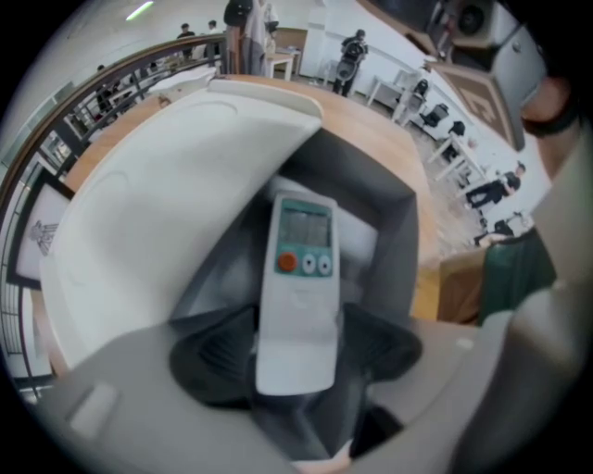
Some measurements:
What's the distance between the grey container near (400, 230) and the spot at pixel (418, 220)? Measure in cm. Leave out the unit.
2.1
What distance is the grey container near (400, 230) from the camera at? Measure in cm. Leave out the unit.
12.1
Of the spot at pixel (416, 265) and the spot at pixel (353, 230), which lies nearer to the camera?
spot at pixel (416, 265)
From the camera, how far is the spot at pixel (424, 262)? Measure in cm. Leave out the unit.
16.7
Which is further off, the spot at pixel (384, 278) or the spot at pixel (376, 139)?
spot at pixel (376, 139)
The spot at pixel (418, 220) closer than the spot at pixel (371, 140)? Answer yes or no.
yes
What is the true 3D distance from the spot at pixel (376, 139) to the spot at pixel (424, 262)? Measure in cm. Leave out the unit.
27.3
